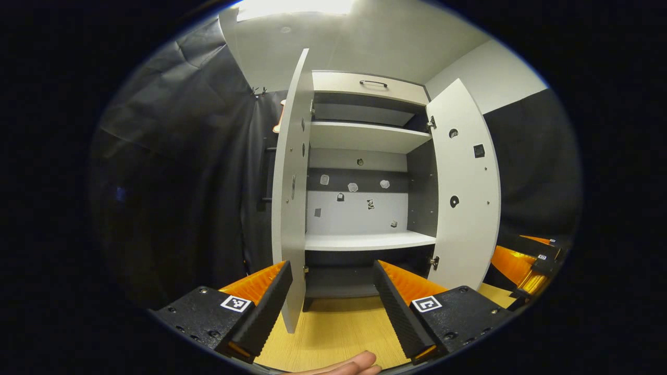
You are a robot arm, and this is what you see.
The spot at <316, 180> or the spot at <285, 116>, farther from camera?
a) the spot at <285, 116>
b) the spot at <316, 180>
b) the spot at <316, 180>
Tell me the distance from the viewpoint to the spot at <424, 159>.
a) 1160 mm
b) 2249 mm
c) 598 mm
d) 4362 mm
c) 598 mm
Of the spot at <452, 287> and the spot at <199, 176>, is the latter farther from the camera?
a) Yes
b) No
a) Yes
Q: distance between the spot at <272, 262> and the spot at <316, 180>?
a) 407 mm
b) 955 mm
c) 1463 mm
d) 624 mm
d) 624 mm
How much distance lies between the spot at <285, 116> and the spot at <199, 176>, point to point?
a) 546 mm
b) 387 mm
a) 546 mm
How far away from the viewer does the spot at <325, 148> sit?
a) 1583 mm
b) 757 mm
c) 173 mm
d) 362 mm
b) 757 mm
